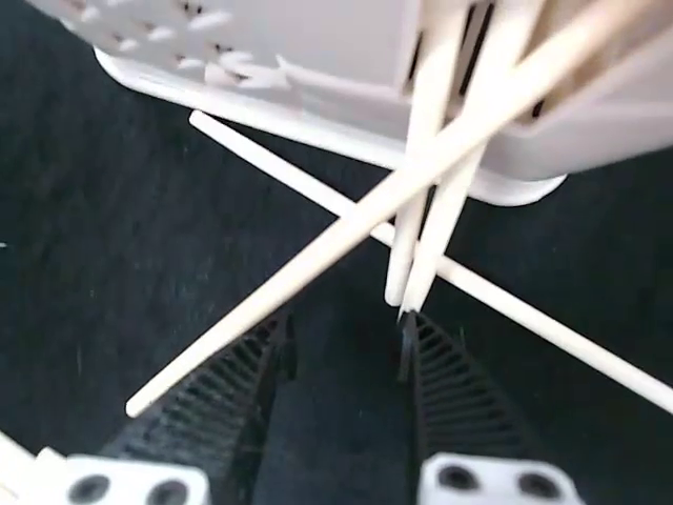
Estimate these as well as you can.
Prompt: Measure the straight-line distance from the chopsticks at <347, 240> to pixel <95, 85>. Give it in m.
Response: about 0.09 meters

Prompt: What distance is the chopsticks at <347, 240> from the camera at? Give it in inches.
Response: about 4 inches

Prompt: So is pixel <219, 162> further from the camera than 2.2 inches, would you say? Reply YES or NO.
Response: YES

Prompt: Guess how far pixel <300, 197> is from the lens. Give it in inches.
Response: about 5 inches

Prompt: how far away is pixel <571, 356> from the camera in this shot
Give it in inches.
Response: about 5 inches

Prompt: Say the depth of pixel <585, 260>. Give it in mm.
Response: about 133 millimeters

